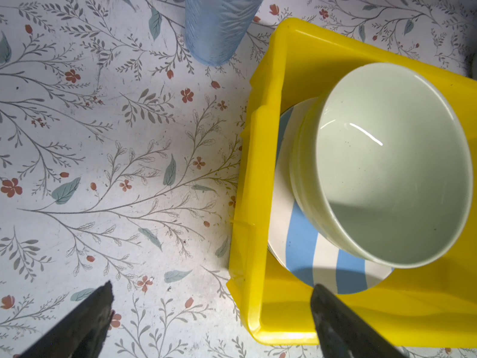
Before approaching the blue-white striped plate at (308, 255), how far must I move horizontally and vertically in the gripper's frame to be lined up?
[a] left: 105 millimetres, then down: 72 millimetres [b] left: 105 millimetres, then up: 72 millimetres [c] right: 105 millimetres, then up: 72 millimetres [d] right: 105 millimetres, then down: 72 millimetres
[d]
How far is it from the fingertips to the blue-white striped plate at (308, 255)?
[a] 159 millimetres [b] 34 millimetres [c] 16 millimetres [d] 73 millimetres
[a]
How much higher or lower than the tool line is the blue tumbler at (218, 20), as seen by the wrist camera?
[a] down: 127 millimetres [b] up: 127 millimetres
[b]
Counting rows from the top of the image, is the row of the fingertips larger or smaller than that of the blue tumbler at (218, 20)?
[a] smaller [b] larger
[b]
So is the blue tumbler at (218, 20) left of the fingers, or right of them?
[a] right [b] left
[a]
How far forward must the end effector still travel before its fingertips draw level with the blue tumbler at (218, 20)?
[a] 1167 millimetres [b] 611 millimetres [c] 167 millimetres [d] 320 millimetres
[c]
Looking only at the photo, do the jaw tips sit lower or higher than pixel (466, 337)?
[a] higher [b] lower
[a]
